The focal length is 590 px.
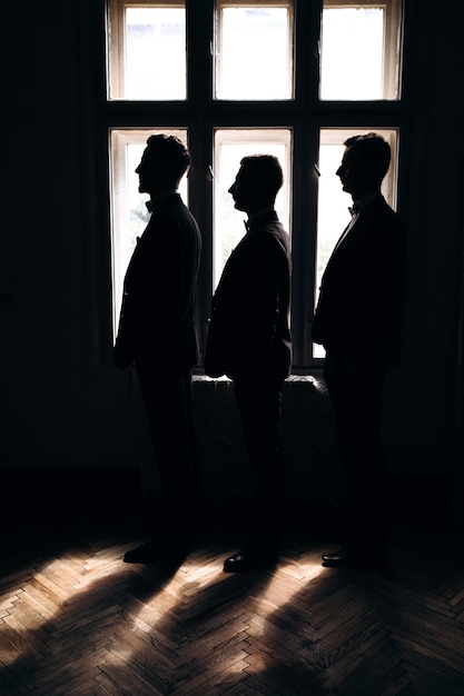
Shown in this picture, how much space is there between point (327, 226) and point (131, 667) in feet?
7.40

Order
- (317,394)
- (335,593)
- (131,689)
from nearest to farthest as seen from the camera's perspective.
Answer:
(131,689) → (335,593) → (317,394)

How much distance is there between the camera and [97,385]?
126 inches

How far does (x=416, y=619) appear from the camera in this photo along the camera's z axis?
209 centimetres

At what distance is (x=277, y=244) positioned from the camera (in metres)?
2.33

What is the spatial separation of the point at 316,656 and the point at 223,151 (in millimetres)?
2412

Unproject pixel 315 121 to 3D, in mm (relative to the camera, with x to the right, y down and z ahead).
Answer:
(427, -1160, 3023)

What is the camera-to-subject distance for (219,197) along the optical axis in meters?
3.13

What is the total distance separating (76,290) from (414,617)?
7.28 feet

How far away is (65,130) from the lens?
3045 mm

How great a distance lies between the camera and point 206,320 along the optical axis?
3195 millimetres

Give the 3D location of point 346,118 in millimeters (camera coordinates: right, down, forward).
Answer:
(585, -1172, 3012)

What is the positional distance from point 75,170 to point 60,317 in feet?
2.54

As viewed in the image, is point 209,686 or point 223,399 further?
point 223,399

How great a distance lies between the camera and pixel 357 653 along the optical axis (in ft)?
6.25

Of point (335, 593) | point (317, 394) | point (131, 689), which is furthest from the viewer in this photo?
point (317, 394)

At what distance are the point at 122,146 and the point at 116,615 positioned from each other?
230 centimetres

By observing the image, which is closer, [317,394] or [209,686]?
[209,686]

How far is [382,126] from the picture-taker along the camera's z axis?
3.00m

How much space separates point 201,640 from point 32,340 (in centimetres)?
187

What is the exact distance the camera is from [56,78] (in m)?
3.01

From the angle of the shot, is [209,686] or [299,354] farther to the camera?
[299,354]

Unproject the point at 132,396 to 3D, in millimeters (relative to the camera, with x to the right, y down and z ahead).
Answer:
(-518, 253, 3090)
